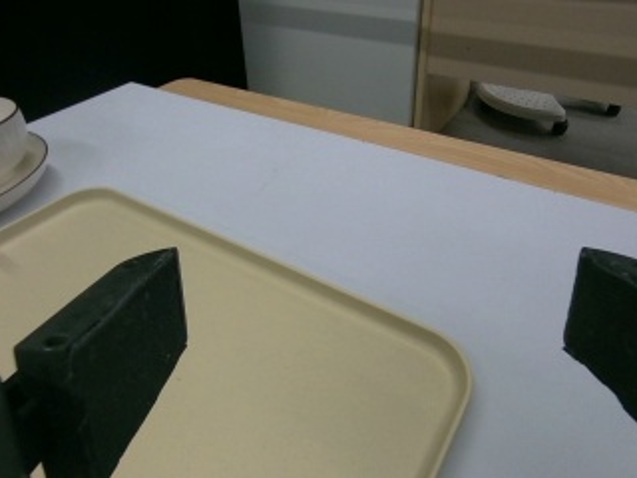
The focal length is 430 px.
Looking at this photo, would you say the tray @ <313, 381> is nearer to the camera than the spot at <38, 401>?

nope

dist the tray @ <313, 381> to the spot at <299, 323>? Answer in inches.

1.7 inches

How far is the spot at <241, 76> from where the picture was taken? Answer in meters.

1.770 meters

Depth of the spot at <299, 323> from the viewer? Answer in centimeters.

28.0 centimeters

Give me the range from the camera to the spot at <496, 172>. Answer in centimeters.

44.1 centimeters

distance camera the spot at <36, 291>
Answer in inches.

12.5 inches

